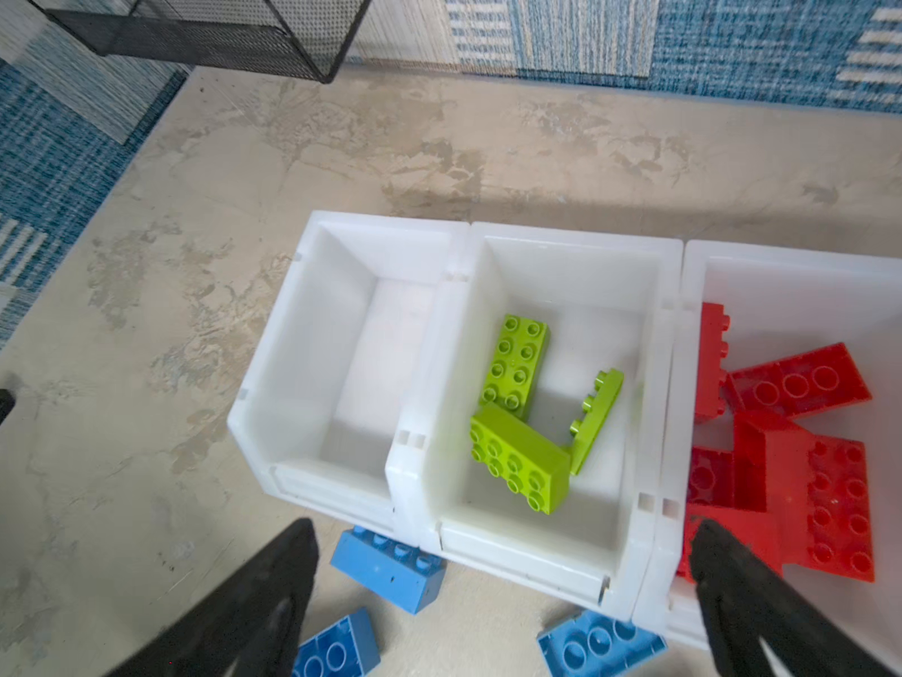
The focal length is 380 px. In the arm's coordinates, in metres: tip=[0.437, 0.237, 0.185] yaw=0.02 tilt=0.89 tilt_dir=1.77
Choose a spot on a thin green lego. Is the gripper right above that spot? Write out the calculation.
Thin green lego: pixel (596, 419)
Spot straight below the gripper: (559, 525)
Gap right in the picture ≈ 0.028 m
Gap up in the picture ≈ 0.054 m
Picture right, in the arm's axes = (cos(yaw), sin(yaw)) = (cos(0.02), sin(0.02)) = (1.000, 0.020)
Picture up, in the arm's axes = (-sin(yaw), cos(yaw)) = (-0.020, 1.000)
Move = gap right × picture right + gap up × picture up = 0.028 × (1.000, 0.020) + 0.054 × (-0.020, 1.000) = (0.027, 0.055) m
Target = tip + move = (0.437, 0.237) + (0.027, 0.055) = (0.464, 0.292) m
Distance to move = √(0.027² + 0.055²) = 0.061 m
Lined up (within 0.02 m)? 0.061 ≥ 0.02, so no
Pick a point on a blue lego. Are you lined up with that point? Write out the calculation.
Blue lego: pixel (335, 650)
Spot straight below the gripper: (559, 525)
Gap right in the picture ≈ -0.139 m
Gap up in the picture ≈ -0.064 m
Picture right, in the arm's axes = (cos(yaw), sin(yaw)) = (cos(0.02), sin(0.02)) = (1.000, 0.020)
Picture up, in the arm's axes = (-sin(yaw), cos(yaw)) = (-0.020, 1.000)
Move = gap right × picture right + gap up × picture up = -0.139 × (1.000, 0.020) + (-0.064) × (-0.020, 1.000) = (-0.138, -0.067) m
Target = tip + move = (0.437, 0.237) + (-0.138, -0.067) = (0.299, 0.170) m
Distance to move = √((-0.138)² + (-0.067)²) = 0.153 m
Lined up (within 0.02 m)? 0.153 ≥ 0.02, so no
